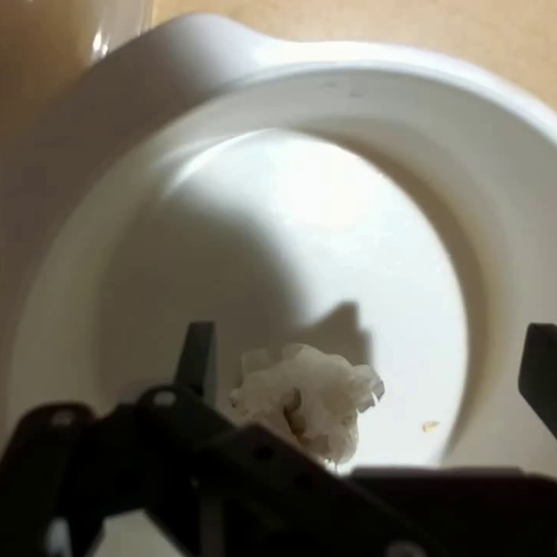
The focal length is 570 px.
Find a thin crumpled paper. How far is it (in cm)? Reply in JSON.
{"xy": [330, 394], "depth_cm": 21.6}
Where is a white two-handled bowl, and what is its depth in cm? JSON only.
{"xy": [534, 194], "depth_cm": 19.8}
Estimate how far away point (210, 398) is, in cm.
13.7
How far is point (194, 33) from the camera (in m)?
0.145
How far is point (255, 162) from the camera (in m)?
0.234
